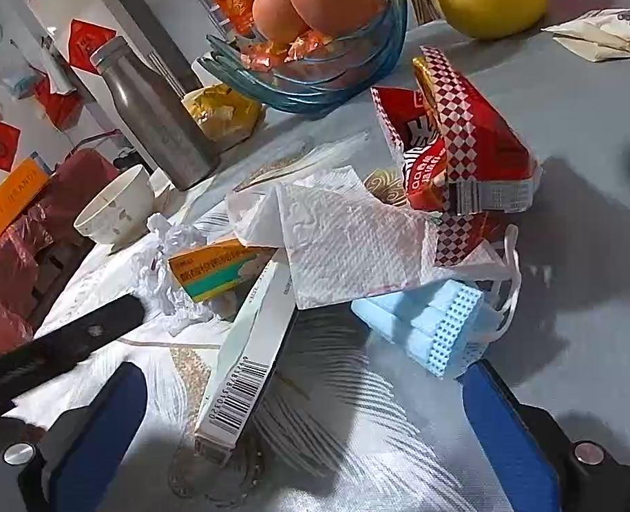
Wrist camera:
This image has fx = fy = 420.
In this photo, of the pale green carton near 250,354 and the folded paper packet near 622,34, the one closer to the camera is the pale green carton.
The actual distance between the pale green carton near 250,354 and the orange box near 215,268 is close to 9.3 centimeters.
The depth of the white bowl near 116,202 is 42.7 centimeters.
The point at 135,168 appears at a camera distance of 50.5 centimeters.
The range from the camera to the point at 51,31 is 193.7 centimeters.
